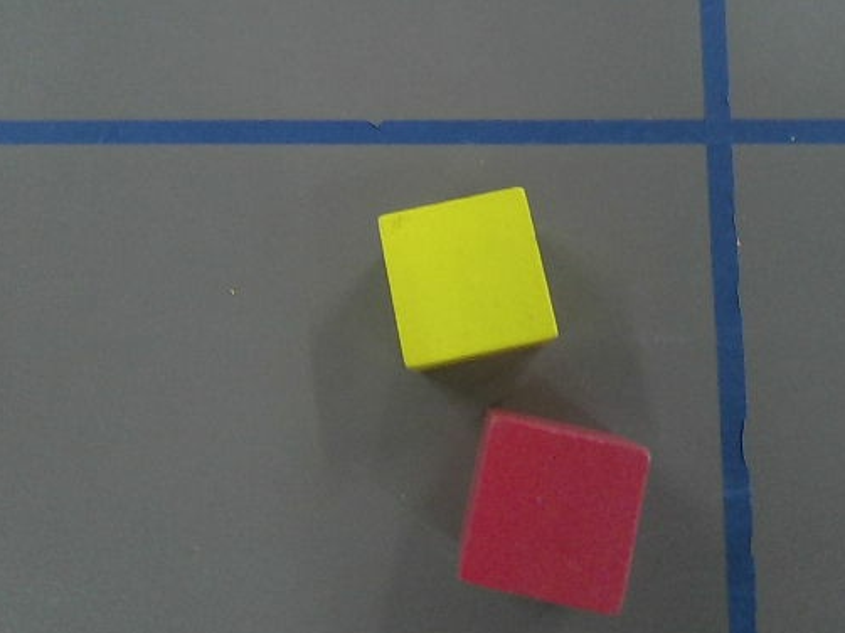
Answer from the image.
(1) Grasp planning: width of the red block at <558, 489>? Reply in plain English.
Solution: Maybe 2.0 inches.
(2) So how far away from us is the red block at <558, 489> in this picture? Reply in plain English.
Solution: 9.5 inches from the camera.
